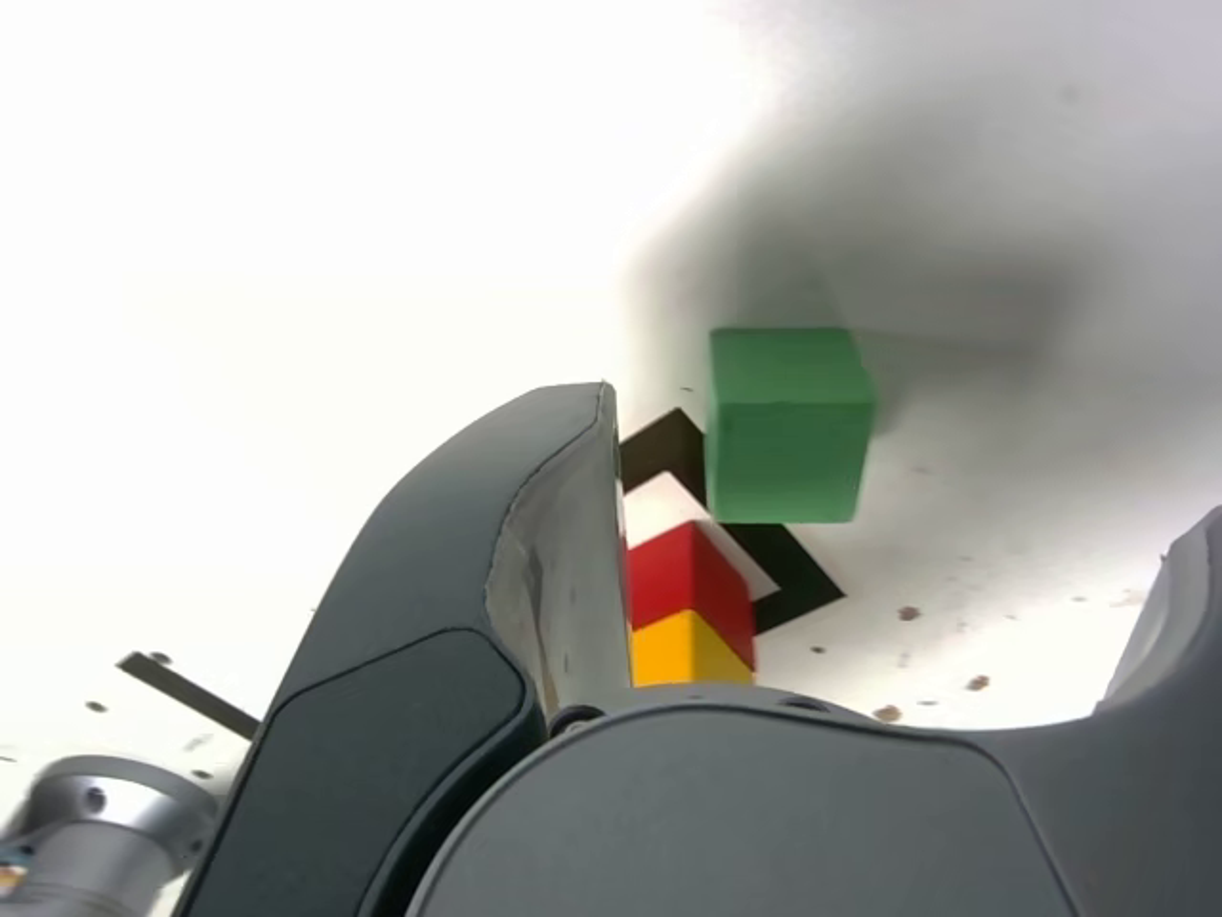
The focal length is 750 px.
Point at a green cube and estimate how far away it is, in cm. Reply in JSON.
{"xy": [791, 405], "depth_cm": 18.4}
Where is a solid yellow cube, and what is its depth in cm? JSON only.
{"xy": [676, 650], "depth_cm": 22.6}
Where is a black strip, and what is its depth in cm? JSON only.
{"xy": [669, 447], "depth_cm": 24.3}
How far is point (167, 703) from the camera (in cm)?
35.5
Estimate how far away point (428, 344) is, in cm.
22.6
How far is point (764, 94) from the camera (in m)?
0.178
